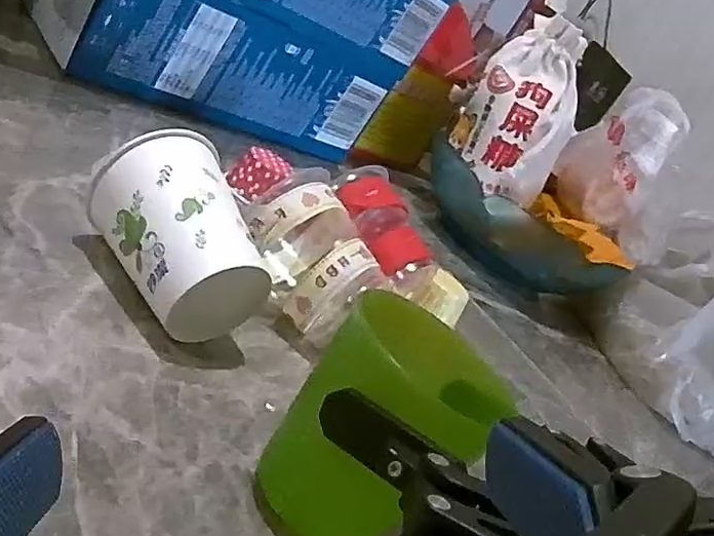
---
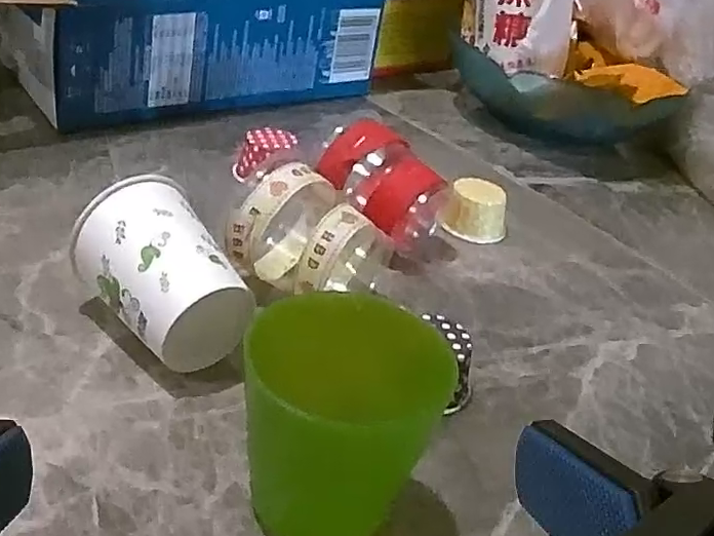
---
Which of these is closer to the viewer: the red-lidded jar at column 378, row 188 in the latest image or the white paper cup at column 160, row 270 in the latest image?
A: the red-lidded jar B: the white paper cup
B
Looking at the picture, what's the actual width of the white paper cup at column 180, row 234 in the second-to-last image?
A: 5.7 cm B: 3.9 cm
A
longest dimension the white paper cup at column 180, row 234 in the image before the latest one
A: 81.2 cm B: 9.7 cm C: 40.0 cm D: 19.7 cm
B
